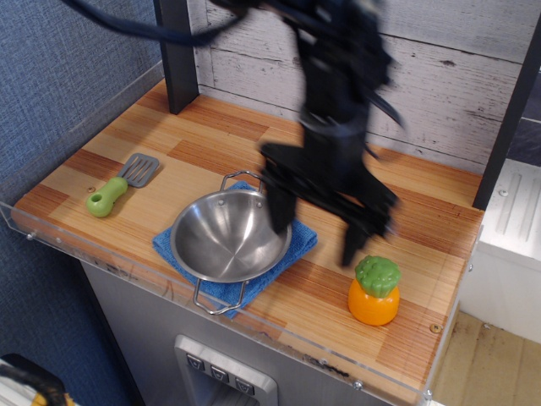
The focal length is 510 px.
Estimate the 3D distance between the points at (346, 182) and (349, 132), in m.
0.043
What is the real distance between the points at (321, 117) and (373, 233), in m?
0.100
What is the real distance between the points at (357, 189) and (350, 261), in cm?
5.7
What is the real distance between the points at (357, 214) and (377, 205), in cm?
1.5
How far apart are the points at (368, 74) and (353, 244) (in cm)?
11.6
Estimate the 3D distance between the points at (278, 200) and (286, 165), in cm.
3.0
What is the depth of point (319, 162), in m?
0.325
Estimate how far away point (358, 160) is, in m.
0.348
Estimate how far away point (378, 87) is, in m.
0.297
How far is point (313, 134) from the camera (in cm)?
31.5
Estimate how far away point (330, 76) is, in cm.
28.4
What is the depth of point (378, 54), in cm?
27.9
